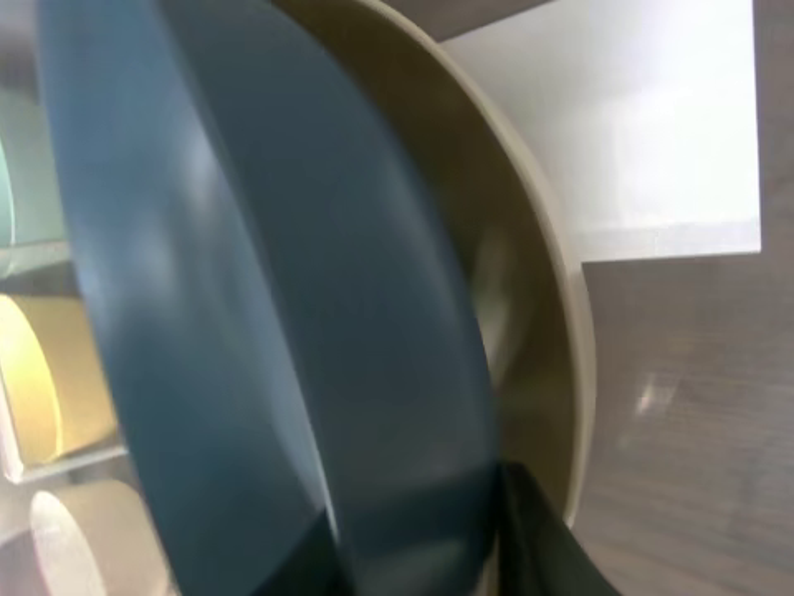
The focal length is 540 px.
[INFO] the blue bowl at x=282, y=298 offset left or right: 1.8 centimetres to the left.
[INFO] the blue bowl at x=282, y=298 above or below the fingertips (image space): Above.
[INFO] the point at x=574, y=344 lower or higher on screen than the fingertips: Higher.
